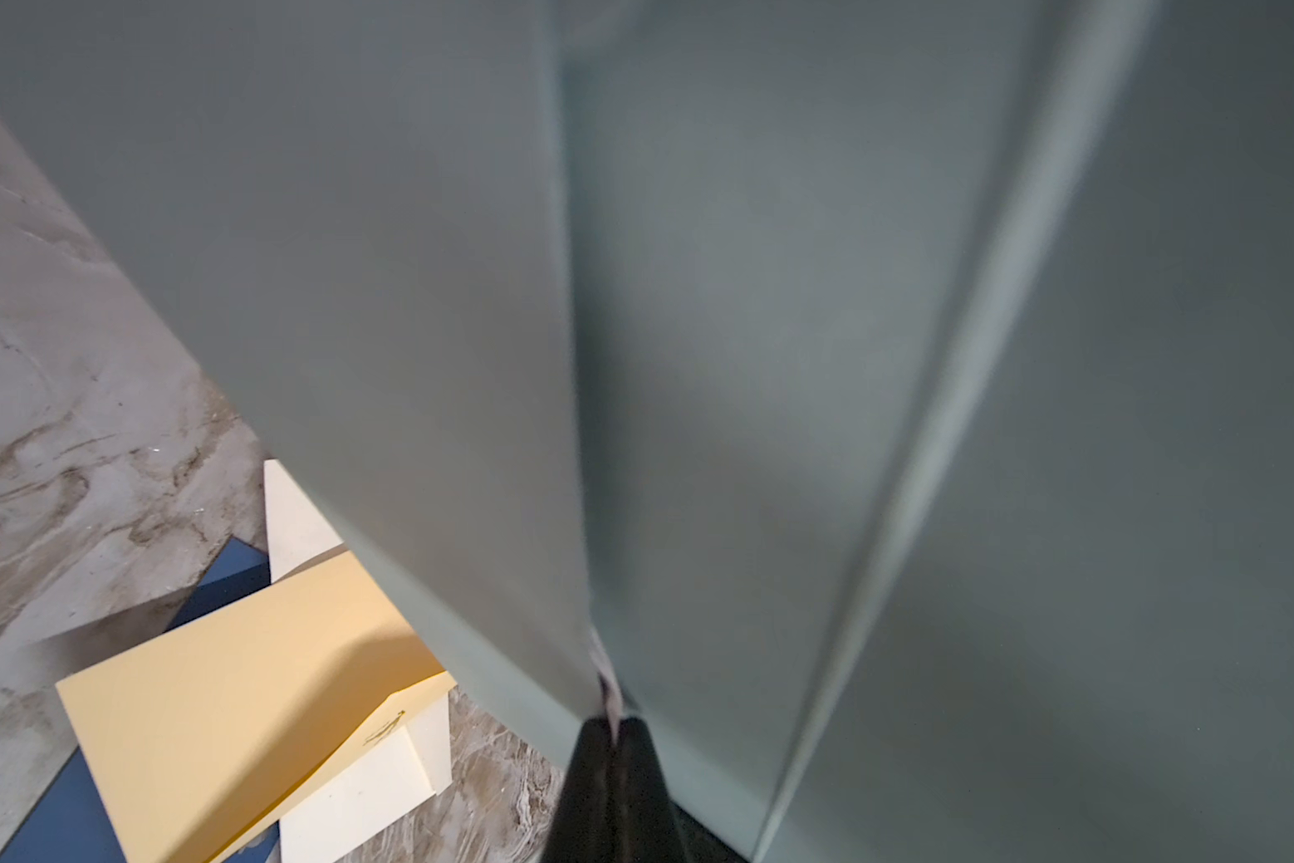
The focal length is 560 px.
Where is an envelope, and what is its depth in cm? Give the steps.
Position in the image: (232, 712)
Edges: (215, 612), (302, 800)
Size in the image = sqrt((302 - 215)**2 + (800 - 612)**2) = 207 px
Physical size ~ 10.0 cm
Distance = focal length * physical size / size in the image = 560 * 10.0 / 207 = 27.1 cm
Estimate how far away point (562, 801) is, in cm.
7.4
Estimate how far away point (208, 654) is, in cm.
26.9
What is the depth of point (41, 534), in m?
0.24
